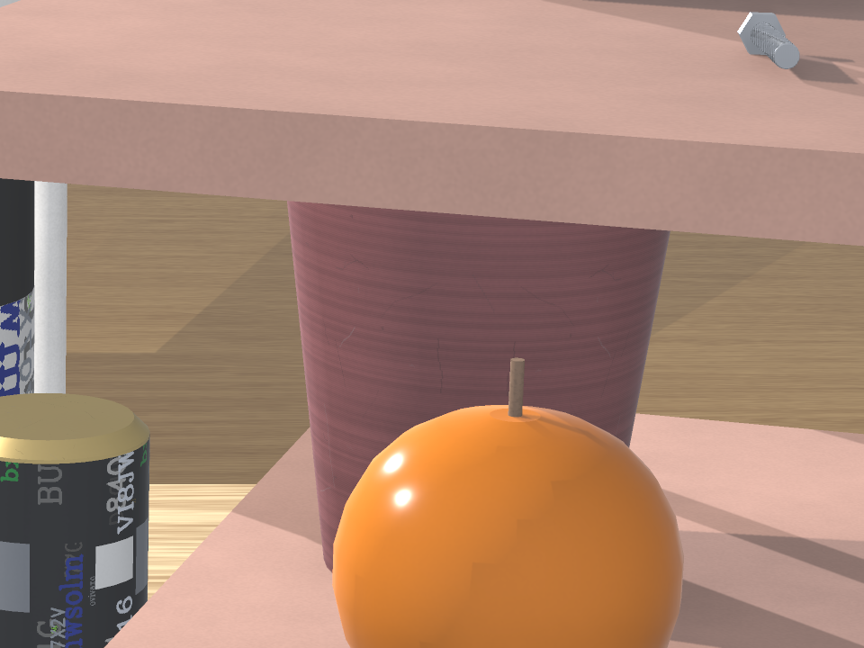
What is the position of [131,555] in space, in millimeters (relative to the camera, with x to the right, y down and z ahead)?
(-77, 60, 740)

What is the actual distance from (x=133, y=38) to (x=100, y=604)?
320mm

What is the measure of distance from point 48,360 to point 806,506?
0.374m

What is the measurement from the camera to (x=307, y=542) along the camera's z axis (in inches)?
24.41

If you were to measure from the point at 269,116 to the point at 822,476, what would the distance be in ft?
1.084

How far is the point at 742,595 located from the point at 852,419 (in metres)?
3.140

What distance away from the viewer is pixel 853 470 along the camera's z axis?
689 millimetres

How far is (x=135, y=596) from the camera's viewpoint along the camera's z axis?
74.5 centimetres

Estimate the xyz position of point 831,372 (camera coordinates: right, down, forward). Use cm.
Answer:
(54.6, 6.6, 393.4)

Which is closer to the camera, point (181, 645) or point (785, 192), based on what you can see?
point (785, 192)

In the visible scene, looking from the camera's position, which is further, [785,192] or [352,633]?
[352,633]

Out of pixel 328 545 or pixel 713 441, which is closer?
pixel 328 545

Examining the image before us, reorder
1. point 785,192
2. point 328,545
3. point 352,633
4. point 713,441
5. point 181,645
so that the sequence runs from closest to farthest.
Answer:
1. point 785,192
2. point 352,633
3. point 181,645
4. point 328,545
5. point 713,441

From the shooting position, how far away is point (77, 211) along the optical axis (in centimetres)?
478.2

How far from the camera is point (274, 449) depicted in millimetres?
3469

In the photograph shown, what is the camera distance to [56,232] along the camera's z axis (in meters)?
0.954

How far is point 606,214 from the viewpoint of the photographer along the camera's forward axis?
1.225ft

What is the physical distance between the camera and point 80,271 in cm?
435.7

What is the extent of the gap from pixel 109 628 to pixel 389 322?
0.669 ft

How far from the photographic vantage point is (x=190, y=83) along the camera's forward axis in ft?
1.308

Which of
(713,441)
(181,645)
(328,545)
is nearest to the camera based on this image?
(181,645)

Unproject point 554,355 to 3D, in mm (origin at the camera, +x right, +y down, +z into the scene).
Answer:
(24, 6, 566)

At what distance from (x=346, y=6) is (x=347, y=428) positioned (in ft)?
0.403
